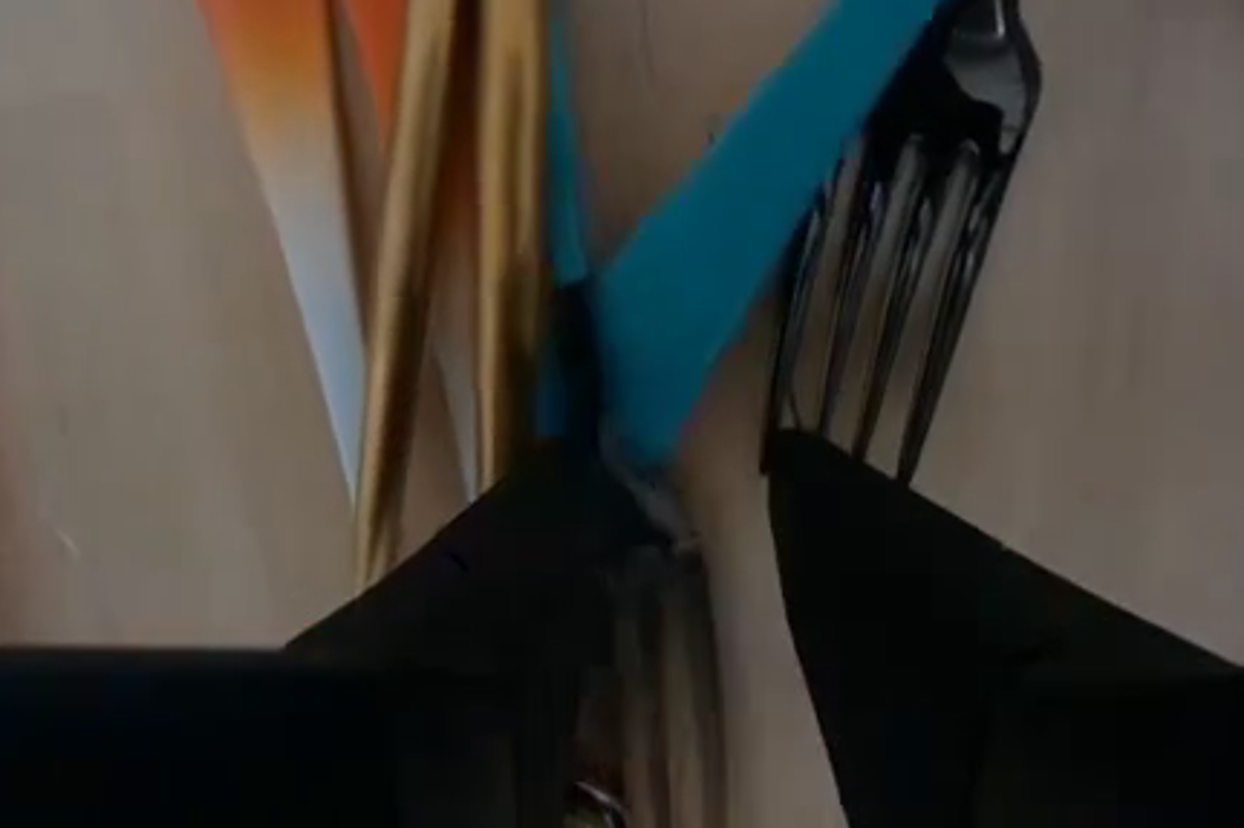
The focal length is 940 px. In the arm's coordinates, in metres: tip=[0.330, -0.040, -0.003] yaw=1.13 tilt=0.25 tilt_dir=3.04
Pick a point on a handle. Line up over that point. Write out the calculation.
Handle: at (624, 402)
Spot straight below the gripper: (701, 477)
Error right in the image: about -0.009 m
Error up in the image: about 0.009 m
Image right, in the arm's axes = (cos(yaw), sin(yaw)) = (cos(1.13), sin(1.13)) = (0.427, 0.904)
Image up, in the arm's axes = (-sin(yaw), cos(yaw)) = (-0.904, 0.427)
Move = error right * image right + error up * image up = -0.009 * (0.427, 0.904) + 0.009 * (-0.904, 0.427) = (-0.012, -0.004) m
Goal = tip + move = (0.330, -0.040) + (-0.012, -0.004) = (0.318, -0.044) m
Distance to move = sqrt((-0.012)^2 + (-0.004)^2) = 0.013 m
Lined up already (within 0.02 m)? 0.013 < 0.02, so yes
